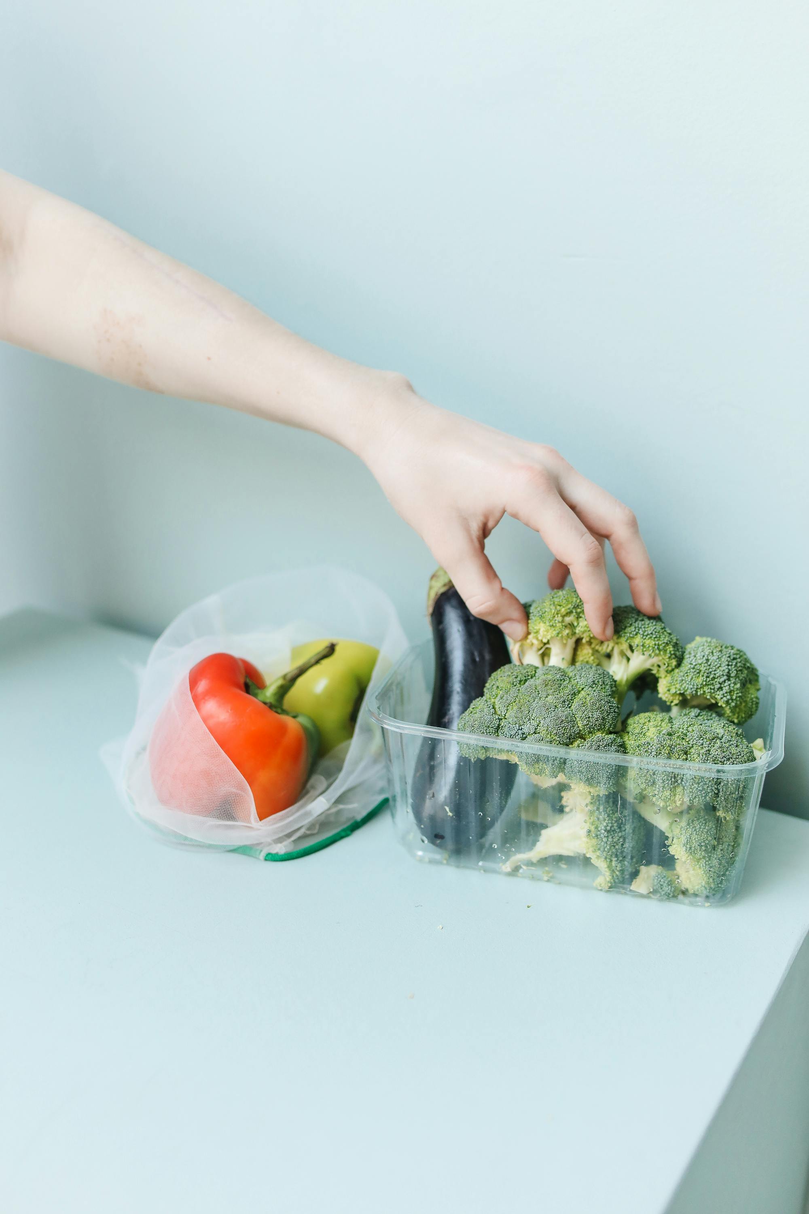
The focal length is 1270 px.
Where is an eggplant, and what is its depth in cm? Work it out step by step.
Location: (441, 761)
Edges: (449, 577), (456, 851)
Span in pixels = sqrt((456 - 449)^2 + (851 - 577)^2) = 274 px
Actual span ≈ 14.6 cm
Distance from the camera = focal length * actual span / span in pixels = 1270 * 14.6 / 274 = 67.7 cm
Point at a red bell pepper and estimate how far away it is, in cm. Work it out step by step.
Location: (239, 735)
Edges: (152, 764), (334, 650)
Span in pixels = sqrt((334 - 152)^2 + (764 - 650)^2) = 215 px
Actual span ≈ 11.9 cm
Distance from the camera = focal length * actual span / span in pixels = 1270 * 11.9 / 215 = 70.3 cm
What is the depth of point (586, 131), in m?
0.67
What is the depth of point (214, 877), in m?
0.67
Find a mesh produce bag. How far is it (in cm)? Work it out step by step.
Location: (202, 758)
Edges: (175, 840), (345, 571)
Span in pixels = sqrt((345 - 175)^2 + (840 - 571)^2) = 318 px
Actual span ≈ 18.7 cm
Distance from the camera = focal length * actual span / span in pixels = 1270 * 18.7 / 318 = 74.7 cm
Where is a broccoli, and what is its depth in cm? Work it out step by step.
Location: (543, 714)
Edges: (458, 724), (617, 705)
Span in pixels = sqrt((617 - 458)^2 + (724 - 705)^2) = 160 px
Actual span ≈ 8.1 cm
Distance from the camera = focal length * actual span / span in pixels = 1270 * 8.1 / 160 = 64.3 cm
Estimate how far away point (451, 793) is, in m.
0.66
